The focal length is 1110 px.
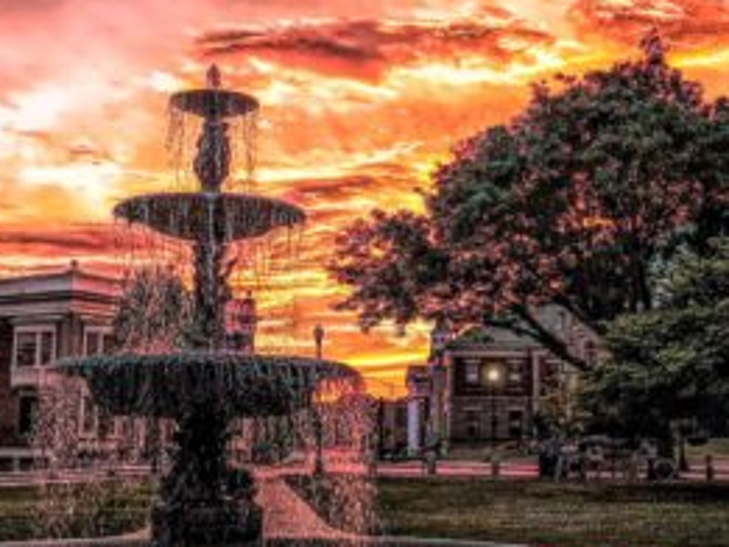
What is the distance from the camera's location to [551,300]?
121 feet

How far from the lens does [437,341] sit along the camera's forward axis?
189 feet

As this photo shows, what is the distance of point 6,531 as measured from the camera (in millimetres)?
19948

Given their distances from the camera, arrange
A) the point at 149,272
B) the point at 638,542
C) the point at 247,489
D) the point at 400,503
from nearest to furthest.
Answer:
1. the point at 247,489
2. the point at 149,272
3. the point at 638,542
4. the point at 400,503

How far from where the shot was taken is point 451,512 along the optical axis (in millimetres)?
23356

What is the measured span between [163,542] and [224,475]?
80 cm

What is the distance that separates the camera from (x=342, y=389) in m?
11.1

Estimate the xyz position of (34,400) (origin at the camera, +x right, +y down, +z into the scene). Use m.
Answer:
(-19.18, 7.39, 66.72)

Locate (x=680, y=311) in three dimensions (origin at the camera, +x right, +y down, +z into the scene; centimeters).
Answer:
(786, 94, 2723)

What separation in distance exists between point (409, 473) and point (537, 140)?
15399mm

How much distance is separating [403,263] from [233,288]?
22.8 m

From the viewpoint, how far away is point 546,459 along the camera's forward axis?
126ft

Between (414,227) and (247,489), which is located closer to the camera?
(247,489)

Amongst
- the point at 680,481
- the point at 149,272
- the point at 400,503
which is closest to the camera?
the point at 149,272

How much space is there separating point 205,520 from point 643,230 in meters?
26.1

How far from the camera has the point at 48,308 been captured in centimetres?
6547

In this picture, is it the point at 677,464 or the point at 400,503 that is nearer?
the point at 400,503

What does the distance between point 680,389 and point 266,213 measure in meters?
17.6

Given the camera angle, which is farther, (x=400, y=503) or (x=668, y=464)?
(x=668, y=464)

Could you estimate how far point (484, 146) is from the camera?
35051 mm

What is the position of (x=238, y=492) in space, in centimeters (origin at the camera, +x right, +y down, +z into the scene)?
(-114, 201, 1036)

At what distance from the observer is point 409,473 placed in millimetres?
42816

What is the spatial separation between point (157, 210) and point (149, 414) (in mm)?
2084
